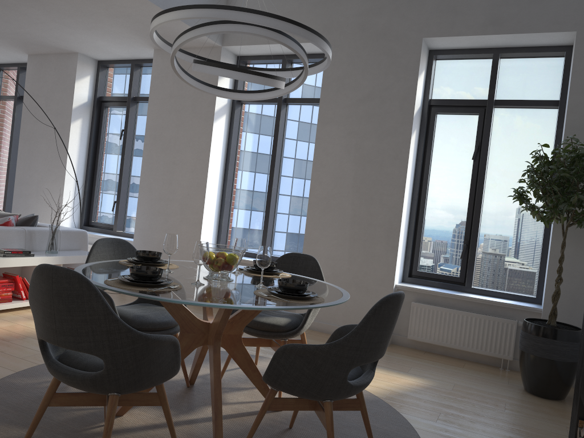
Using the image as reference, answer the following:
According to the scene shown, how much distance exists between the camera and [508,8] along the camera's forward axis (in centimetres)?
455

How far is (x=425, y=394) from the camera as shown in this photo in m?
3.62

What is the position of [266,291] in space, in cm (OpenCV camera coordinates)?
(-13, 37, 261)

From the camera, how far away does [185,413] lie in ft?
9.27

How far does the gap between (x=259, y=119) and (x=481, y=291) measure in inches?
125

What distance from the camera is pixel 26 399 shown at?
278 centimetres

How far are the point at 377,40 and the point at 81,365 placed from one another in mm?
4186

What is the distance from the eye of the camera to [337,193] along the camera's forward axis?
17.0ft

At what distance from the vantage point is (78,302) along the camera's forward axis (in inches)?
74.8

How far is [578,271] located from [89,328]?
3940mm

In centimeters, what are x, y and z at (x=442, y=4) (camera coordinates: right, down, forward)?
(143, -204, 480)

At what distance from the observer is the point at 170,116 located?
20.1 ft

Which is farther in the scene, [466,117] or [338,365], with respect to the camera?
[466,117]

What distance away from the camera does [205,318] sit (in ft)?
9.71

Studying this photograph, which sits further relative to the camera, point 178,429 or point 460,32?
point 460,32

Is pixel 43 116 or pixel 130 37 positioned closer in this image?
pixel 130 37

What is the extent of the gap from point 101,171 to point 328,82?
3.73 meters

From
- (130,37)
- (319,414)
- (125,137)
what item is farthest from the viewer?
(125,137)

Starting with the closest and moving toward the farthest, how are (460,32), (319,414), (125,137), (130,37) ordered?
1. (319,414)
2. (460,32)
3. (130,37)
4. (125,137)

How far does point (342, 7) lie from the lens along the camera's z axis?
5.23 m

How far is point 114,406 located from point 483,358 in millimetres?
3661

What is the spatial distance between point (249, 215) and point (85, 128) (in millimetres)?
2814

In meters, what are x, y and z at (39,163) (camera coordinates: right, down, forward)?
(-3.52, -0.77, 7.06)
